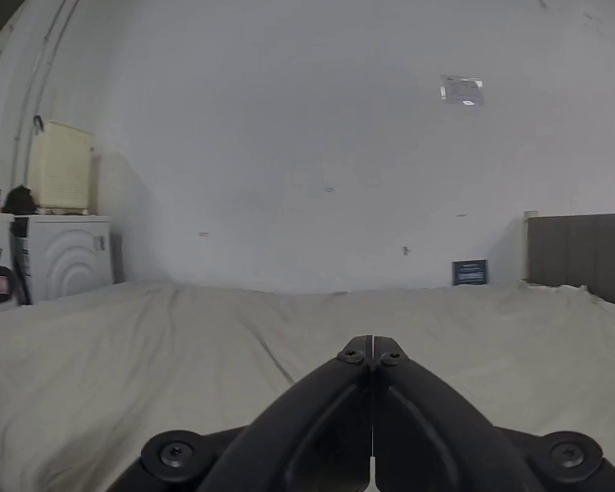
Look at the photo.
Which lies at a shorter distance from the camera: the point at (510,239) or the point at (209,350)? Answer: the point at (209,350)
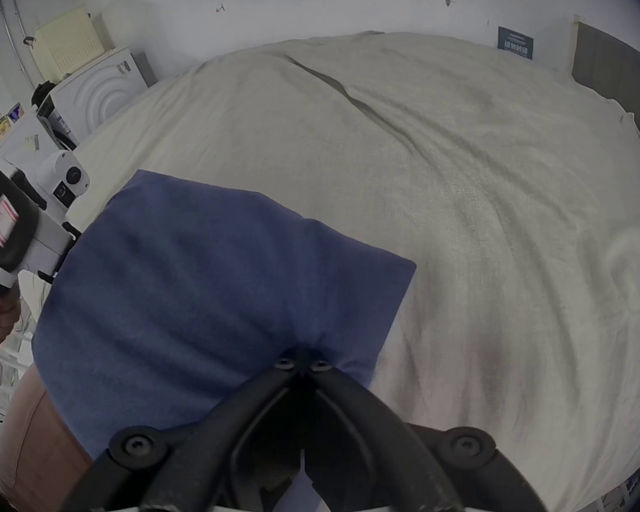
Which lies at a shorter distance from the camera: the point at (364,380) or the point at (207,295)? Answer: the point at (364,380)
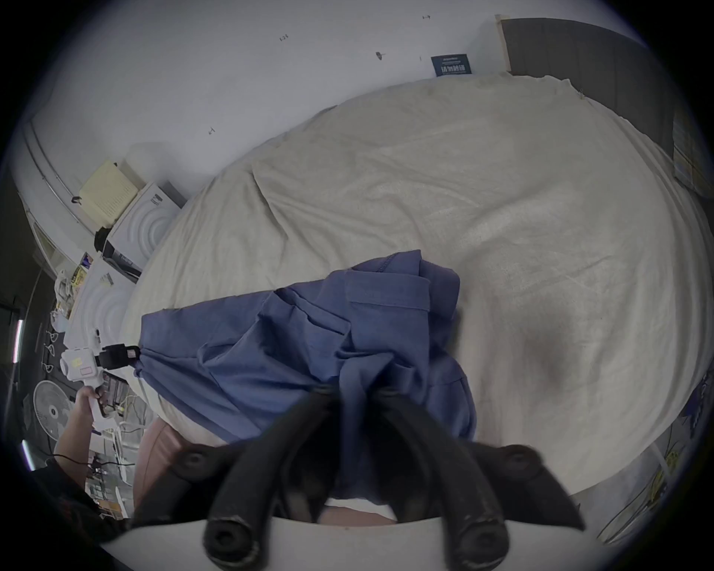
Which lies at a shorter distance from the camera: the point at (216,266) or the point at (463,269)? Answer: the point at (463,269)
